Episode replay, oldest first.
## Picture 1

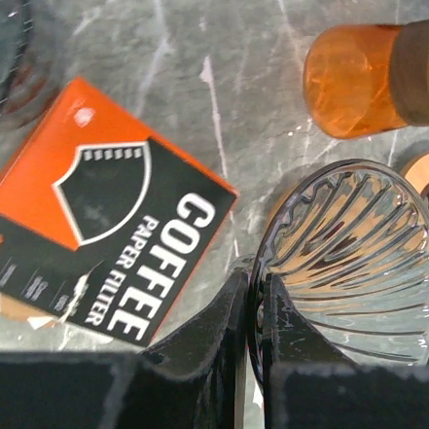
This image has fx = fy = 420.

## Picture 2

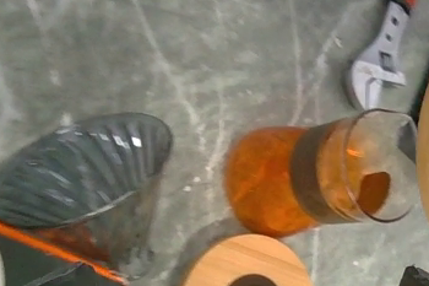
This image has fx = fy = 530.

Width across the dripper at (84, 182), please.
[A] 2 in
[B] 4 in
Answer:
B
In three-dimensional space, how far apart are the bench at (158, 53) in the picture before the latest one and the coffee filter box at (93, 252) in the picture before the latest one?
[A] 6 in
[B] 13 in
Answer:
A
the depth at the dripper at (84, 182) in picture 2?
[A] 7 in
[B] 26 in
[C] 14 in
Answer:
C
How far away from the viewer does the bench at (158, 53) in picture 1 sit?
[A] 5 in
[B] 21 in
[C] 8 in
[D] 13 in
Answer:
D
